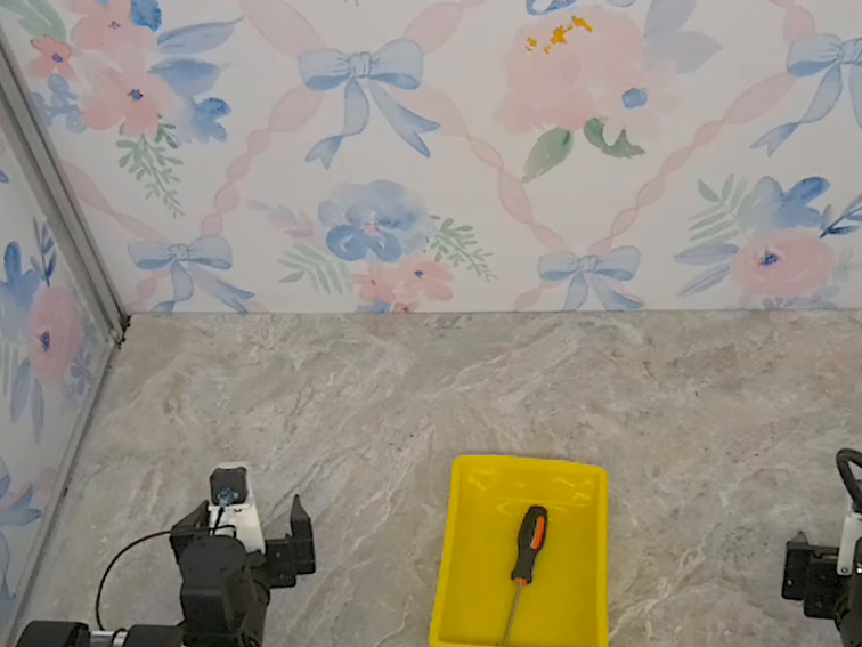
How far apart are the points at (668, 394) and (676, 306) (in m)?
0.164
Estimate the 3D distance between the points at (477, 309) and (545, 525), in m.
0.381
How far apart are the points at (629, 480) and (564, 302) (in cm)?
31.5
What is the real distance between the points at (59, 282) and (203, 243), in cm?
19.2
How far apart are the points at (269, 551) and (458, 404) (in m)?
0.374
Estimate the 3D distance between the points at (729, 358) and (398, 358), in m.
0.460
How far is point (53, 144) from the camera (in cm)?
103.7
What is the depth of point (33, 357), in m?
1.065
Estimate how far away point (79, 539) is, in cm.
100.9
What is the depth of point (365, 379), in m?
1.158
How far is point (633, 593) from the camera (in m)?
0.963
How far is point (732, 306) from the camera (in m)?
1.246
